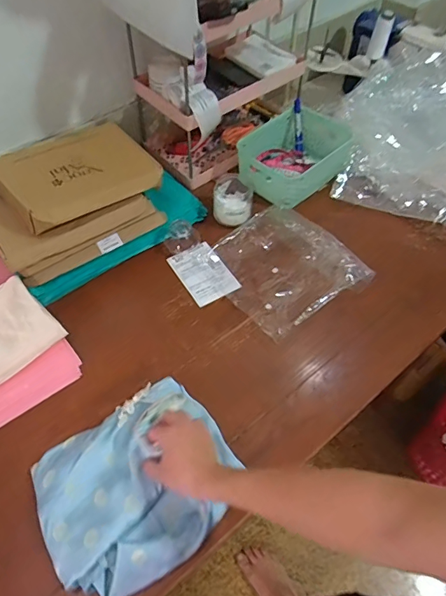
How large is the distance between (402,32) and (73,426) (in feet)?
4.340

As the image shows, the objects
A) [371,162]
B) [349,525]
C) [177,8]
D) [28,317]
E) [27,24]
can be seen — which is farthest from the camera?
[371,162]

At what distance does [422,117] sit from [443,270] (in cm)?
39.4

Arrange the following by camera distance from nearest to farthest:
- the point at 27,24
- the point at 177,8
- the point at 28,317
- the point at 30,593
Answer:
the point at 30,593 → the point at 177,8 → the point at 28,317 → the point at 27,24

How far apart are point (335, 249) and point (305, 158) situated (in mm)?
339

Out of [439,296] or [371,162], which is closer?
[439,296]

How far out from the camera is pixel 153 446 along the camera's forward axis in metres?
0.648

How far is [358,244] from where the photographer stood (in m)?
0.987

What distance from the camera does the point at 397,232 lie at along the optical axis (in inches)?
40.15

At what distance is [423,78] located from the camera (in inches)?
42.48

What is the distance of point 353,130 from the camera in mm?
1131

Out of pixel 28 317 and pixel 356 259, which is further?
pixel 356 259

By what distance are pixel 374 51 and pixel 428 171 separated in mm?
413

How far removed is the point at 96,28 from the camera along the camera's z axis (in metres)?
0.908

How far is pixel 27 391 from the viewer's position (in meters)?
0.760

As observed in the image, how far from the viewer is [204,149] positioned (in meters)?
1.183

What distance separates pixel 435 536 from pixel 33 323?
0.698 metres

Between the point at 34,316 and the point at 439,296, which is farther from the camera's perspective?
the point at 439,296

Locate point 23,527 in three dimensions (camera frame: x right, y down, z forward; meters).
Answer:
(-0.297, 0.342, 0.649)

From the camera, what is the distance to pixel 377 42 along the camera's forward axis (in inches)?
45.86

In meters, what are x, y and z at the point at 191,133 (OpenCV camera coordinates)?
(-0.069, -0.363, 0.958)

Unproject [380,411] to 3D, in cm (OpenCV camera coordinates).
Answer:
(54.6, 39.3, 153.4)

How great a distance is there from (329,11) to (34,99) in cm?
124.5
